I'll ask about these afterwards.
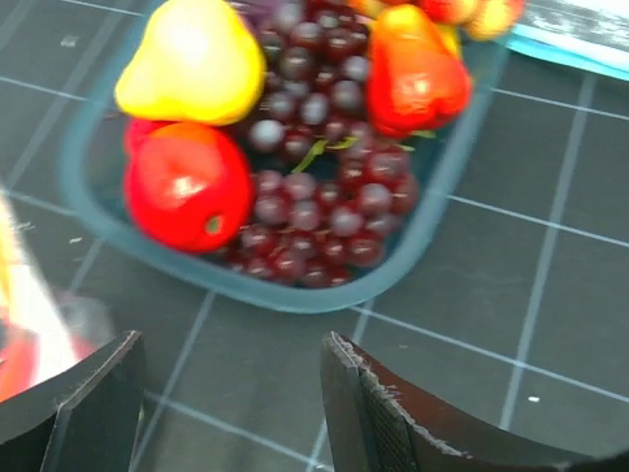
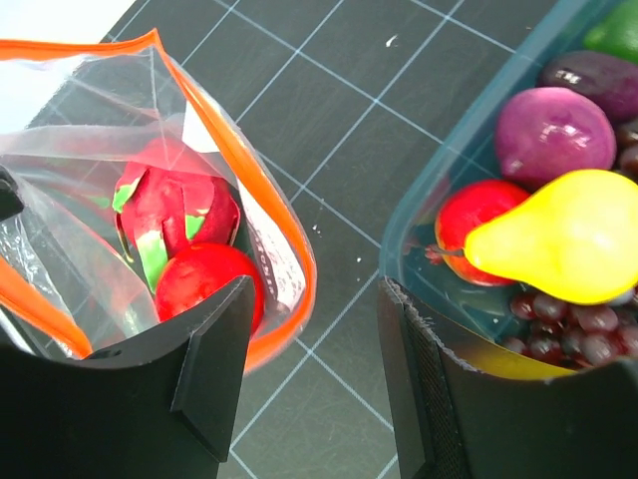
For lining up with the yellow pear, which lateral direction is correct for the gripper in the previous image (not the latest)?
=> left
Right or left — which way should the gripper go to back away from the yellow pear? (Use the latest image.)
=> left
